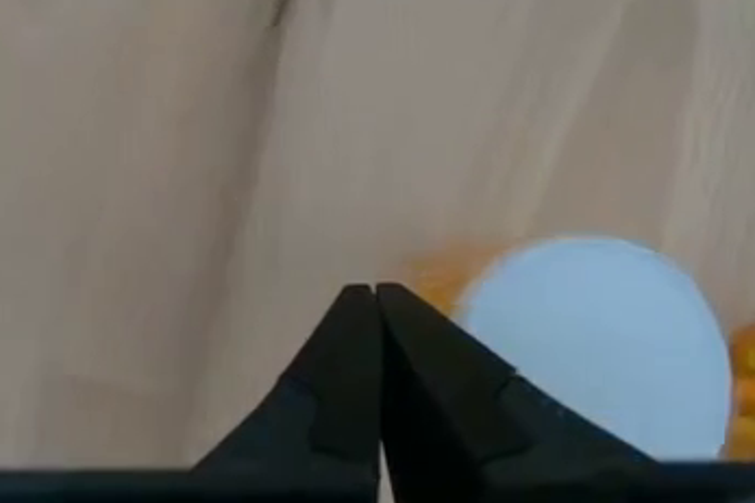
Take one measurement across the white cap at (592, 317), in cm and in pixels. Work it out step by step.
True size ≈ 4.1 cm
Edge pixels: (499, 260), (729, 401)
Apparent size = sqrt((729 - 499)^2 + (401 - 260)^2) = 270 px
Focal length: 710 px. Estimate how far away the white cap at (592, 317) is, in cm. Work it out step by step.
Depth = focal length * true size / apparent size = 710 * 4.1 / 270 = 10.8 cm
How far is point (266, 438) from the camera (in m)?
0.063
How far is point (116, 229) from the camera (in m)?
0.210
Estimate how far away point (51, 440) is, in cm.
20.6
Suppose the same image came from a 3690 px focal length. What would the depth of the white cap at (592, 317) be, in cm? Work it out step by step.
Depth = focal length * true size / apparent size = 3690 * 4.1 / 270 = 56.0 cm
